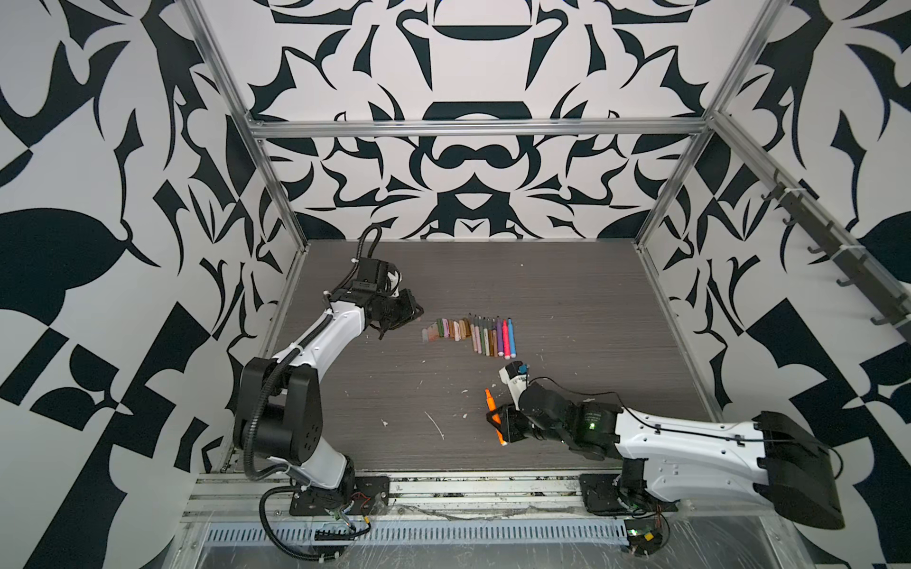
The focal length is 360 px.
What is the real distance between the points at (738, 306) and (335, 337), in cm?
91.4
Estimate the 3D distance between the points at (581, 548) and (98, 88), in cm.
116.1
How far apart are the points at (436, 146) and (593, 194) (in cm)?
52.1
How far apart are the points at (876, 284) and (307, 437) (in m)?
0.867
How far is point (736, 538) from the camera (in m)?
0.707
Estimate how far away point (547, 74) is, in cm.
86.2
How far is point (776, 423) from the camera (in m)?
0.452
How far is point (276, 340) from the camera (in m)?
1.040
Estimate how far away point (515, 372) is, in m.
0.720
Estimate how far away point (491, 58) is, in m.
0.837
